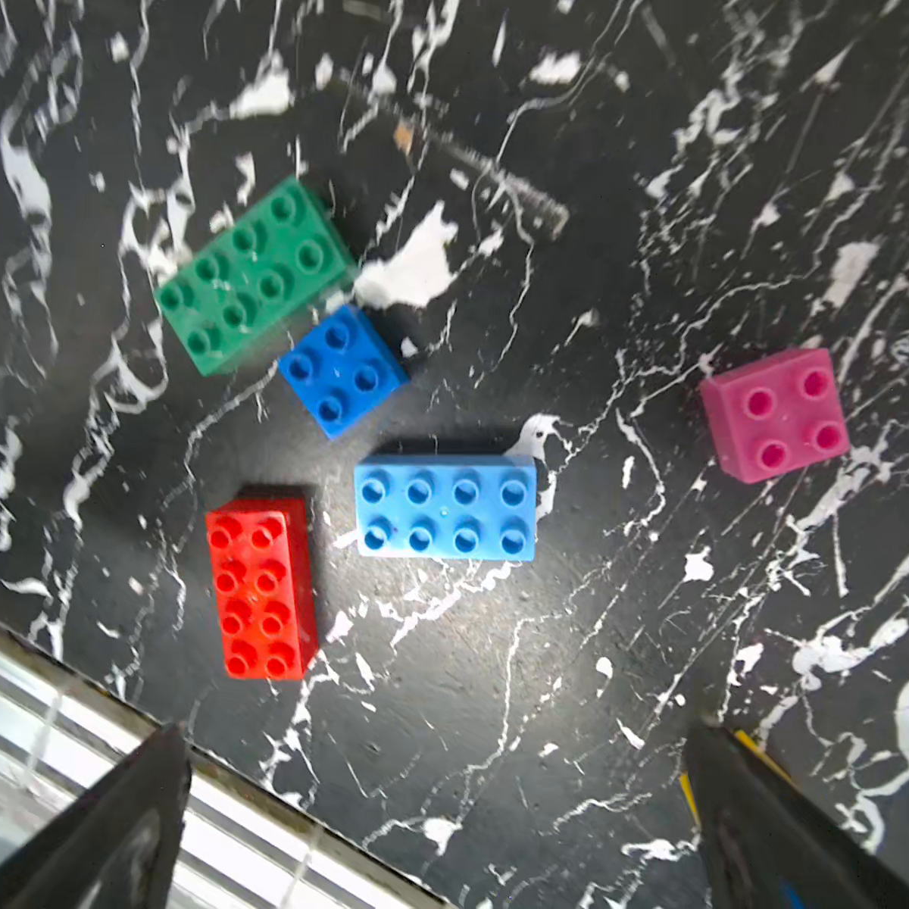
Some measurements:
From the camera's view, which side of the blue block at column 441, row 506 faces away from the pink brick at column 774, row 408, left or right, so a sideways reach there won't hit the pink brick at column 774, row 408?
left

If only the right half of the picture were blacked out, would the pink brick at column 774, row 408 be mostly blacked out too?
yes

